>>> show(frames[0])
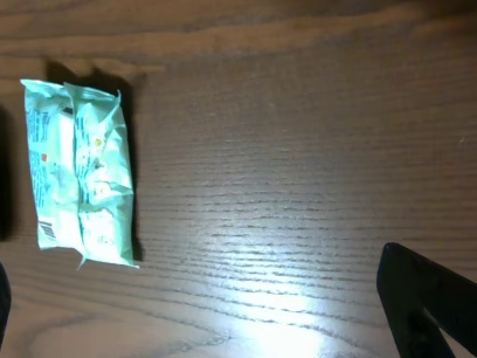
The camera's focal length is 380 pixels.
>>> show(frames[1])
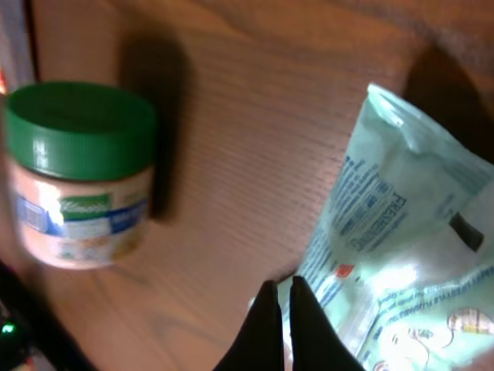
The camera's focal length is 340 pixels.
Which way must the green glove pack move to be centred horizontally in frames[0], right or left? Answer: Right
